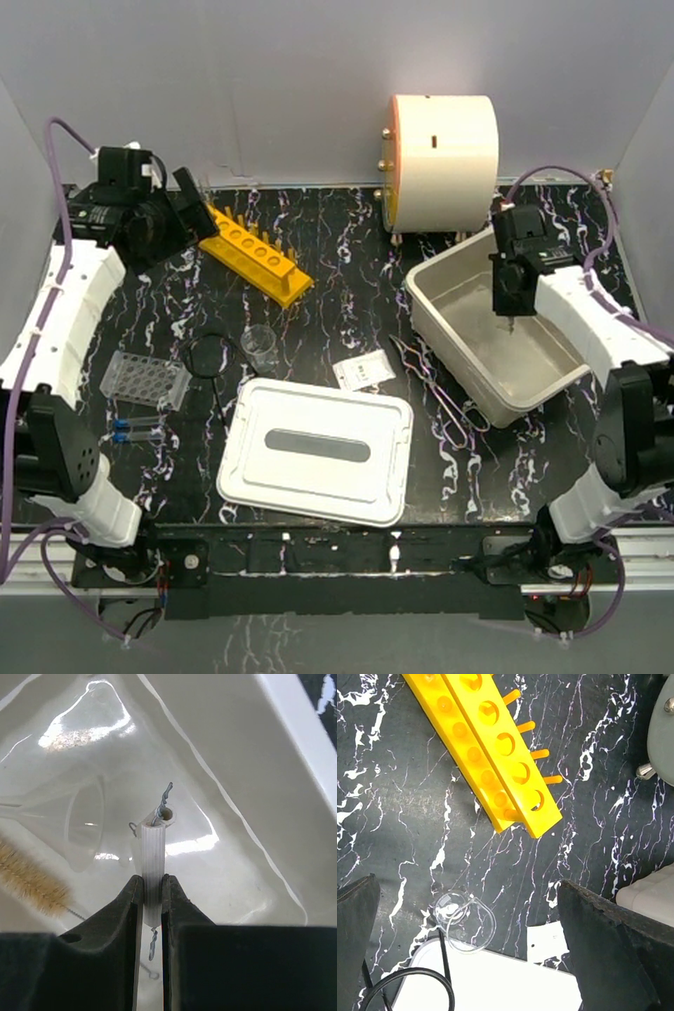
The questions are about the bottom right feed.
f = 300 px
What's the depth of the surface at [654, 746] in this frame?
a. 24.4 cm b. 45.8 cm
b. 45.8 cm
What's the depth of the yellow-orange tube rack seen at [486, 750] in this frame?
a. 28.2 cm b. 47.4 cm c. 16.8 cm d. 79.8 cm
a. 28.2 cm
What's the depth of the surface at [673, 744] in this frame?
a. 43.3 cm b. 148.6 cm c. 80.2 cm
a. 43.3 cm
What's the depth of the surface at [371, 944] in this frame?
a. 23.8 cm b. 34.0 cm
b. 34.0 cm
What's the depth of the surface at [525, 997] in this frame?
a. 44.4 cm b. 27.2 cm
a. 44.4 cm
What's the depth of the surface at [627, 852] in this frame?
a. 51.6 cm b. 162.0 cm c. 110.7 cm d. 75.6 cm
a. 51.6 cm
